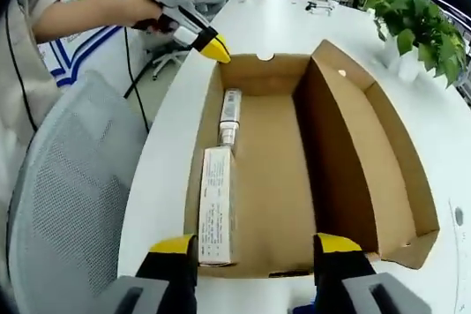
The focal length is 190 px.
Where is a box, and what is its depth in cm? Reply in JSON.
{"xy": [217, 196], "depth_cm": 16.6}
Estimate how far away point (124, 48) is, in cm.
133.0
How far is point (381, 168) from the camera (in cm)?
18.1
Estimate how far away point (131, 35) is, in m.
1.334
